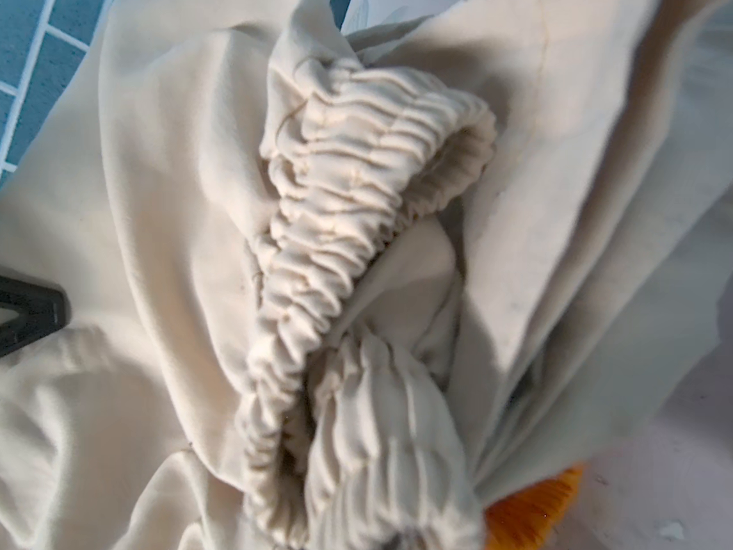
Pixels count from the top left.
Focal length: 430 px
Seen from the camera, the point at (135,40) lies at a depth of 156 millimeters.
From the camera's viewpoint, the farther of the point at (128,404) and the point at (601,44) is the point at (128,404).
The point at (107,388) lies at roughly 176 millimeters from the camera.
